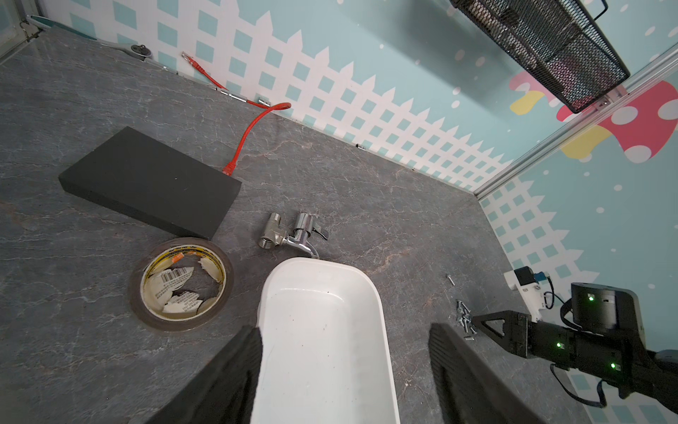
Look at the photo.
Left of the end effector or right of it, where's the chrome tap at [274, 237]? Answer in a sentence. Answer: Compared with the jaws, the chrome tap at [274, 237] is off to the left.
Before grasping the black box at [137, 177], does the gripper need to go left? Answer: yes
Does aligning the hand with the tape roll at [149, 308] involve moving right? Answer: no
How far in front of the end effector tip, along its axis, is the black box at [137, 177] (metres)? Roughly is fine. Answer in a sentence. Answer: Only counting the approach direction, the black box at [137, 177] is forward of the fingertip plane by 0.21 metres.
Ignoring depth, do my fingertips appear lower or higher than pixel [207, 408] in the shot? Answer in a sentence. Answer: The fingertips are higher in the shot.
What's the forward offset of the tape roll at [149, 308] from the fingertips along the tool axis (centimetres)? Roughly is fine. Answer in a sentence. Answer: Counting only the direction the gripper points, the tape roll at [149, 308] is ahead of the jaw tips by 11 centimetres.
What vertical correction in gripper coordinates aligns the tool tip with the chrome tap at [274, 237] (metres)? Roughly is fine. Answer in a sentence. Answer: The TCP, moving up or down in the tool frame to center on the chrome tap at [274, 237], needs to go 0.11 metres down.
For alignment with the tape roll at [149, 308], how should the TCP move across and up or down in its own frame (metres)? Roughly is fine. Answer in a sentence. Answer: In gripper coordinates, pointing the fingers straight at the tape roll at [149, 308] calls for a shift of 0.19 metres left and 0.10 metres down.
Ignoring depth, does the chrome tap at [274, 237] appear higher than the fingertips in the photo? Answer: Yes.
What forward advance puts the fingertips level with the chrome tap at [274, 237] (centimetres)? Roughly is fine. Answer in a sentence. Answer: In the pointing direction, the distance still to close between the jaws and the chrome tap at [274, 237] is 23 centimetres.
